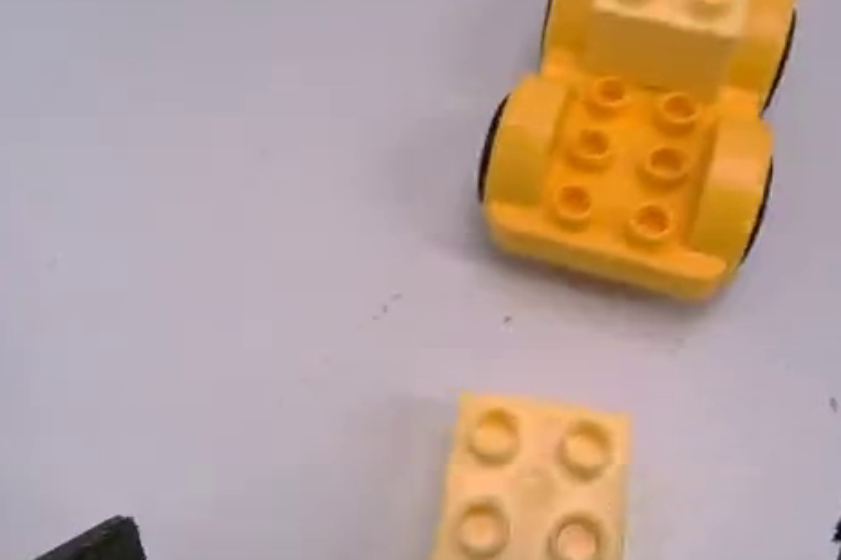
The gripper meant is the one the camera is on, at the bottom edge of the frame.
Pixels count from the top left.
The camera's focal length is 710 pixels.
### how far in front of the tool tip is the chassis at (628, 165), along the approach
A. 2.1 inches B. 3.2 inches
B

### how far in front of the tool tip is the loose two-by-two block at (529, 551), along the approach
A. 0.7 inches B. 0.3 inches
A

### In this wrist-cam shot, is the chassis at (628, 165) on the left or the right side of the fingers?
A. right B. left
A

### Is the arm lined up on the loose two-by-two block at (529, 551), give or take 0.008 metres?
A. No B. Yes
A

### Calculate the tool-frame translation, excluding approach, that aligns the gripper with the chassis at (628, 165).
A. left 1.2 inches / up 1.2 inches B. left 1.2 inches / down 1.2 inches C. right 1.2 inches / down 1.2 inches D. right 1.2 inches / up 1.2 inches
D

